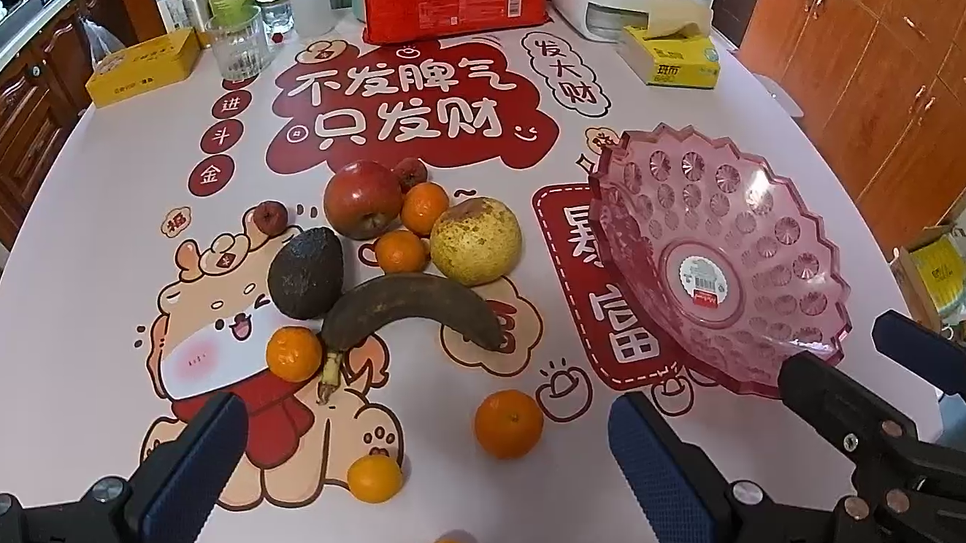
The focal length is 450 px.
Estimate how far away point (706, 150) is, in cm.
37.3
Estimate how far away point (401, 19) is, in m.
0.540
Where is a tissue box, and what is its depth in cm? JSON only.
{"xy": [667, 60], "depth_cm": 49.4}
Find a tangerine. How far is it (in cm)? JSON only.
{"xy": [508, 420], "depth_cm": 26.6}
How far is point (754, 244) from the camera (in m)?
0.357
